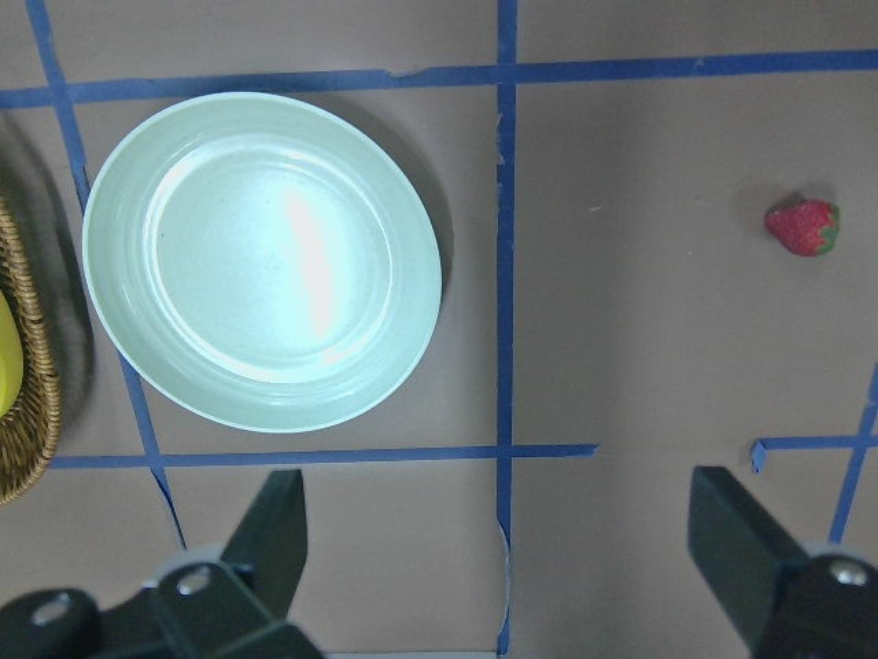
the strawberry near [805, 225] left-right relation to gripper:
right
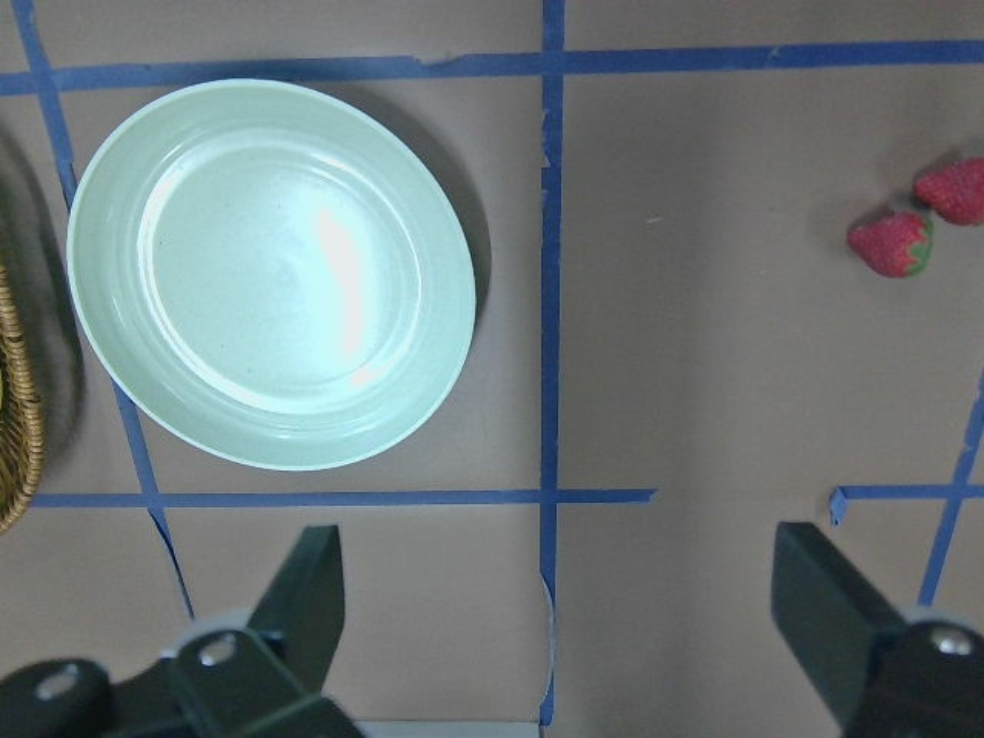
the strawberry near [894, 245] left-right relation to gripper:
right
